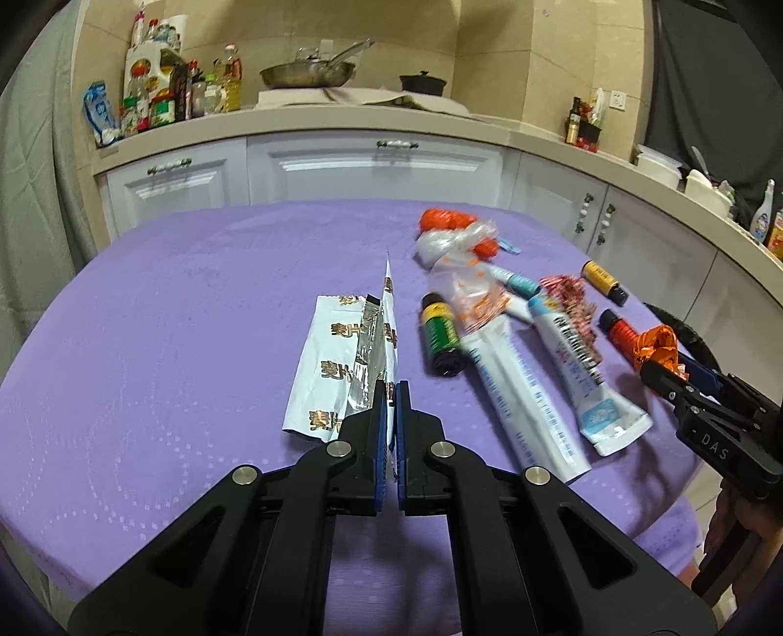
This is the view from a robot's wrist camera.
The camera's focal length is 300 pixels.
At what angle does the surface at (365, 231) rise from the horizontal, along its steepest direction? 0°
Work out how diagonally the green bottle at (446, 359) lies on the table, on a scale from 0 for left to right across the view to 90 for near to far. 84°
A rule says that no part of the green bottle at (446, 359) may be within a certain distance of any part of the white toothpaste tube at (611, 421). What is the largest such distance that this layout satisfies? 6.1cm
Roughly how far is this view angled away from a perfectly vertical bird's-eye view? 52°
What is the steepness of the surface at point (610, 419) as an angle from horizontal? 39°
